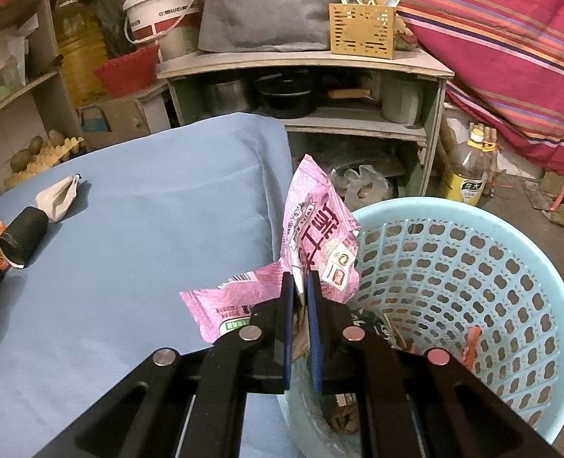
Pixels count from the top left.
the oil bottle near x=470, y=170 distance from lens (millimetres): 765
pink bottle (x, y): can't see any pink bottle
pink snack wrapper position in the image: x=318, y=236
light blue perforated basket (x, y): x=496, y=276
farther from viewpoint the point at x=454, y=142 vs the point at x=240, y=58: point at x=454, y=142
